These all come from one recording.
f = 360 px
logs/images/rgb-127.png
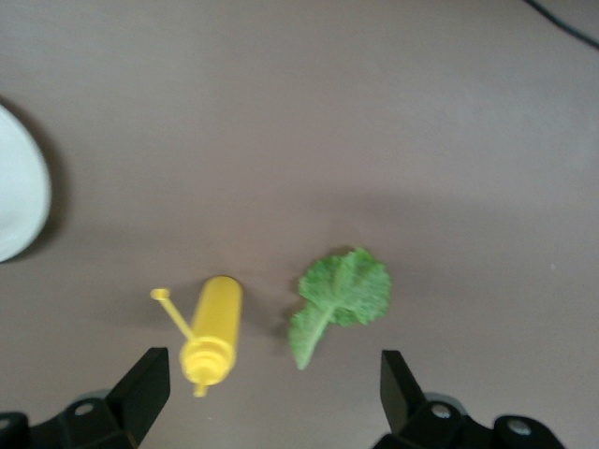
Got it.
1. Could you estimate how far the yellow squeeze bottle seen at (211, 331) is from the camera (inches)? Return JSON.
{"result_in": 13.5}
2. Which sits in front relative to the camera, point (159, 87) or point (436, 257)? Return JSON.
{"result": "point (159, 87)"}
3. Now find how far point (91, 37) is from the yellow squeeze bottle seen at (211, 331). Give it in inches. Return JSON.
{"result_in": 12.7}
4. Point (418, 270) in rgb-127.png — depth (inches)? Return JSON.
{"result_in": 19.0}
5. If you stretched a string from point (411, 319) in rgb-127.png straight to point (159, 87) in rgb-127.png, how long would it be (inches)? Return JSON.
{"result_in": 17.0}
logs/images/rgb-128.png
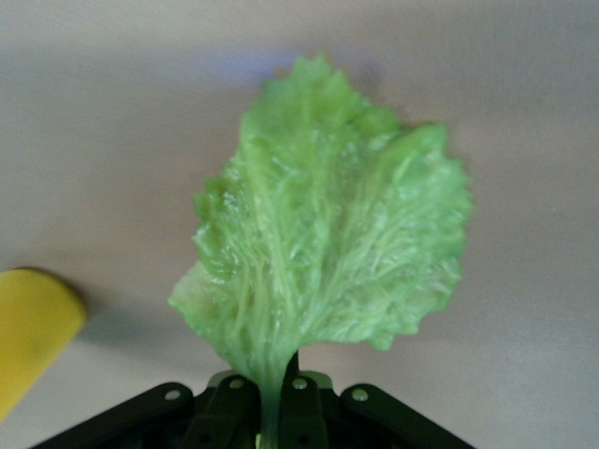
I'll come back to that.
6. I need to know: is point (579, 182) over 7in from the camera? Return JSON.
{"result": false}
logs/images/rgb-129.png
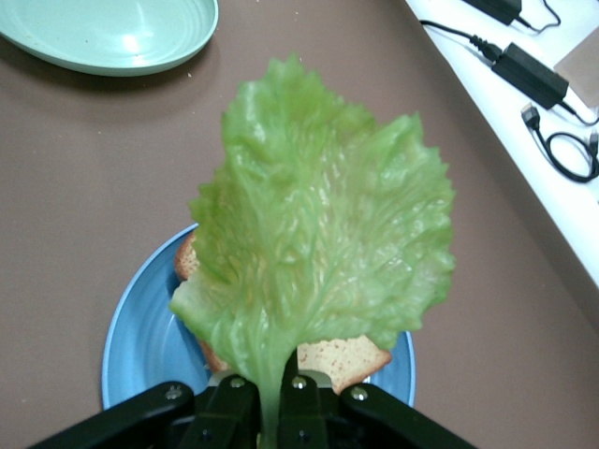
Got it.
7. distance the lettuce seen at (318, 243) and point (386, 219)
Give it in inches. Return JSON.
{"result_in": 1.0}
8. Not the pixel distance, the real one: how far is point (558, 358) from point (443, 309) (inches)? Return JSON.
{"result_in": 4.9}
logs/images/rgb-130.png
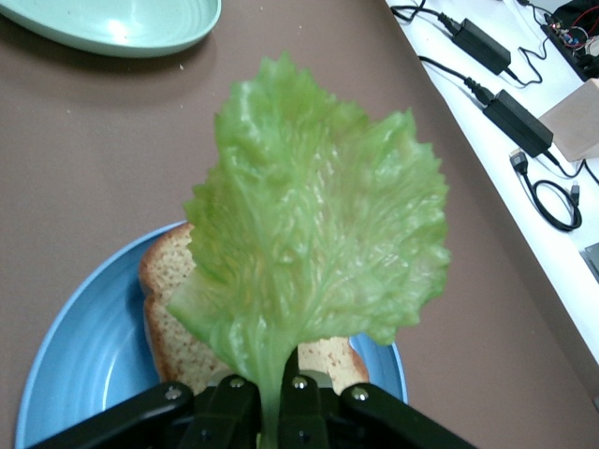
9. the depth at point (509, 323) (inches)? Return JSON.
{"result_in": 13.3}
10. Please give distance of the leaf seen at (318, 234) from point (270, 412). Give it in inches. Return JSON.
{"result_in": 2.3}
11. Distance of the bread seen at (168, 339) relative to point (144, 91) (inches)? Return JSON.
{"result_in": 8.1}
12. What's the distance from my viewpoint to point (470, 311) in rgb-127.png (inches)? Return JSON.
{"result_in": 20.1}
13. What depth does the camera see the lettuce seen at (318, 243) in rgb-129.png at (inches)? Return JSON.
{"result_in": 4.8}
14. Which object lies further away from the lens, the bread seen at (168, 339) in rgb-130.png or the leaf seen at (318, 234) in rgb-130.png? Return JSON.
{"result": "bread"}
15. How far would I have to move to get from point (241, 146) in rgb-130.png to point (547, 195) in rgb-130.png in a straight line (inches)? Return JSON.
{"result_in": 20.5}
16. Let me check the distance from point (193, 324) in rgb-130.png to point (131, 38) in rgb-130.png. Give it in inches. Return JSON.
{"result_in": 10.6}
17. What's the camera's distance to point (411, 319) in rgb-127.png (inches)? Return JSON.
{"result_in": 19.8}
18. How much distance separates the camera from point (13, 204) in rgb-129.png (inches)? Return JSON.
{"result_in": 9.5}
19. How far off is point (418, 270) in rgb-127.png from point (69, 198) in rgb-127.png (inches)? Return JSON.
{"result_in": 17.2}
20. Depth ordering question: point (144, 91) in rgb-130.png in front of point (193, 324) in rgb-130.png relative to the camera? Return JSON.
{"result": false}
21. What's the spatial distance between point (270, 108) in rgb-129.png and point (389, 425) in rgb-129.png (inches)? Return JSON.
{"result_in": 4.0}
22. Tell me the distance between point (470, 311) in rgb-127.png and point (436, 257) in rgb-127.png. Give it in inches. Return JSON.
{"result_in": 4.1}
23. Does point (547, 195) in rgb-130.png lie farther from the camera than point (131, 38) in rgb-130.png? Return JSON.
{"result": true}
